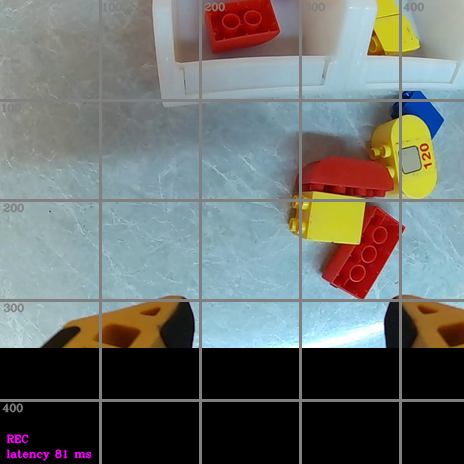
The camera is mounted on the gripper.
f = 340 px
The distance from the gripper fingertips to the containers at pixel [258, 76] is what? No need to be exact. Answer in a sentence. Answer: The gap between the jaw tips and the containers at pixel [258, 76] is about 14 cm.
